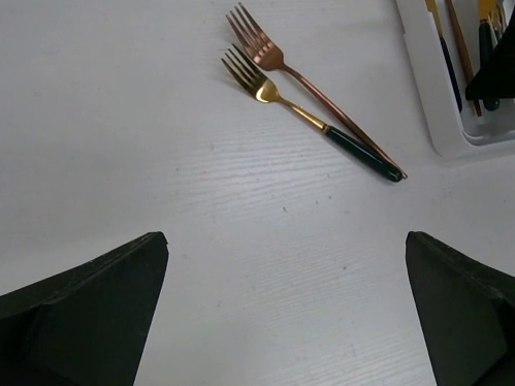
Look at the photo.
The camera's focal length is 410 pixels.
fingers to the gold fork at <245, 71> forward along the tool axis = 0.22 m.
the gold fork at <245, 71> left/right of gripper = Left.
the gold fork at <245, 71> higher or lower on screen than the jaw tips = Higher.
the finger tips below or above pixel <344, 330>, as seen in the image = Above.
